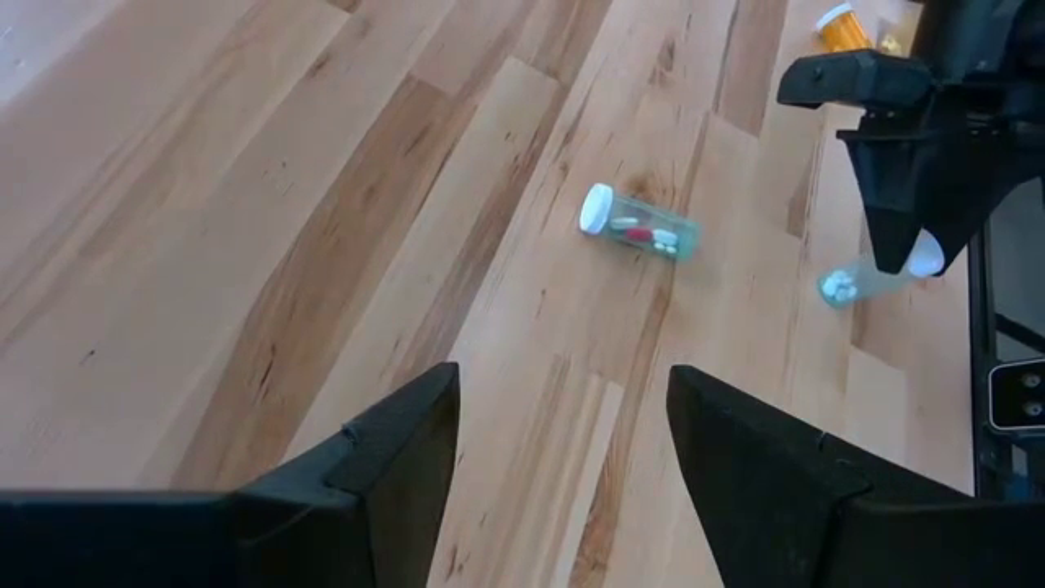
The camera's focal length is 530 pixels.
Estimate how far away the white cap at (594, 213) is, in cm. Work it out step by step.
True size ≈ 2.6 cm
Endpoints: (589, 232), (604, 185)
Apparent size = sqrt((604 - 589)^2 + (232 - 185)^2) = 49 px
Distance from the camera = focal length * true size / apparent size = 530 * 2.6 / 49 = 28.1 cm
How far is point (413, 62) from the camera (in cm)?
30.0
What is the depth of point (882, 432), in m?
0.305
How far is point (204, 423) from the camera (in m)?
0.210
